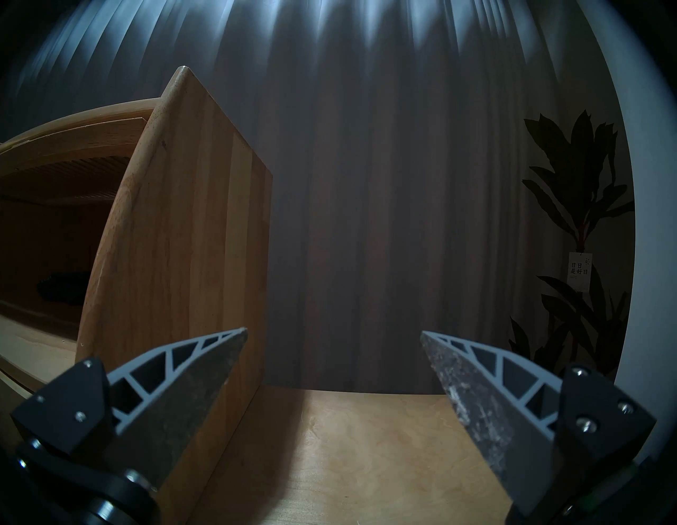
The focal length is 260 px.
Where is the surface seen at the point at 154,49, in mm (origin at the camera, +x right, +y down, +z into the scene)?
(-851, -991, 953)

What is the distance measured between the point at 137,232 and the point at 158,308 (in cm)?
5.5

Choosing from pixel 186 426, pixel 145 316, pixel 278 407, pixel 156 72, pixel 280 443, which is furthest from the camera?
pixel 156 72

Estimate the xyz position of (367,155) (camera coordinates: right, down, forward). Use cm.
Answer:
(12.7, -40.5, 97.9)

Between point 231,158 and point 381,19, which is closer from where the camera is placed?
point 231,158

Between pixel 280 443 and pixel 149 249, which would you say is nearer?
pixel 149 249

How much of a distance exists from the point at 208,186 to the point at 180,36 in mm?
1375

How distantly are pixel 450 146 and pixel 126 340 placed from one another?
1.137 meters

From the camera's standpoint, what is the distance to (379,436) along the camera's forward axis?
33.9 centimetres

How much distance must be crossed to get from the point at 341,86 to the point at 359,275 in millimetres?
768

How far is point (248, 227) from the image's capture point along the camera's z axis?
32.5 centimetres

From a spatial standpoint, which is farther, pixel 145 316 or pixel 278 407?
pixel 278 407

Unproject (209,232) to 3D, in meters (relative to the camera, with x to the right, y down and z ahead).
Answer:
(-0.115, -0.025, 0.230)

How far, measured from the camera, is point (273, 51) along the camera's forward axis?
3.268 ft

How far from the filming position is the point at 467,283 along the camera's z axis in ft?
3.217

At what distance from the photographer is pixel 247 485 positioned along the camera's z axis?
0.241m

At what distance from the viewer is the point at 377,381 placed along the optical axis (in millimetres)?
984

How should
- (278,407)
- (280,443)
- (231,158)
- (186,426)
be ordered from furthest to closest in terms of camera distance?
(278,407) > (280,443) > (231,158) > (186,426)

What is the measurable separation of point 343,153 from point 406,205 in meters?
0.317

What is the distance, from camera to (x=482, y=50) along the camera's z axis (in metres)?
0.968

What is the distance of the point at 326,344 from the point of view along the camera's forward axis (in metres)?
0.982

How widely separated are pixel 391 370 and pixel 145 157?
40.62 inches

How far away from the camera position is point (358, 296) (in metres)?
0.982
